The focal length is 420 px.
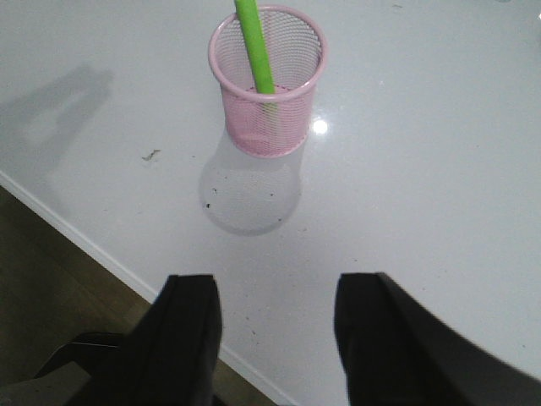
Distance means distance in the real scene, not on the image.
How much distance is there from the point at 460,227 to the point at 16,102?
43.5cm

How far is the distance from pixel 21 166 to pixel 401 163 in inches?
13.86

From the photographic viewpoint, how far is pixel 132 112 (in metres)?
0.41

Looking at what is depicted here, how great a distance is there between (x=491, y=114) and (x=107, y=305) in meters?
1.00

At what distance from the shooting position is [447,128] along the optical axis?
403 millimetres

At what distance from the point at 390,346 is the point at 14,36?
0.51 metres

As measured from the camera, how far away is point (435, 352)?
7.6 centimetres

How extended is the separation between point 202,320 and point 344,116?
346 millimetres

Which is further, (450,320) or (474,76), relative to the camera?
(474,76)

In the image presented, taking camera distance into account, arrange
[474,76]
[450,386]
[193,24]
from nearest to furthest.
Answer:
1. [450,386]
2. [474,76]
3. [193,24]

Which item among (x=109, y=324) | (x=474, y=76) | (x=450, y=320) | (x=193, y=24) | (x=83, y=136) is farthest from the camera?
(x=109, y=324)

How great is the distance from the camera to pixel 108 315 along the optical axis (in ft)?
3.55

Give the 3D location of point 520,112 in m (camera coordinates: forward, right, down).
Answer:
(0.410, 0.247, -0.078)

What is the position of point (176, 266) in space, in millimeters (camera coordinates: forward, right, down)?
(351, -77, 62)

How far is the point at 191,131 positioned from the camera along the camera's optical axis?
40.2cm

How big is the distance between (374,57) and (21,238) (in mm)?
1109

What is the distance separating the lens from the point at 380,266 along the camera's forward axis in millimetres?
351

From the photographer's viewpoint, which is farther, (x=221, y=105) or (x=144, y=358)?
(x=221, y=105)

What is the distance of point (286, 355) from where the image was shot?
1.062ft

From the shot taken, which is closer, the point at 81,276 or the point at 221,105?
the point at 221,105

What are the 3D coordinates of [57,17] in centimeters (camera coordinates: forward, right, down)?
(45.7, -22.9, -19.1)

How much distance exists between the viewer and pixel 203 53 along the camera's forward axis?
439 millimetres

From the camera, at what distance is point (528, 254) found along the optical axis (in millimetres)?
355
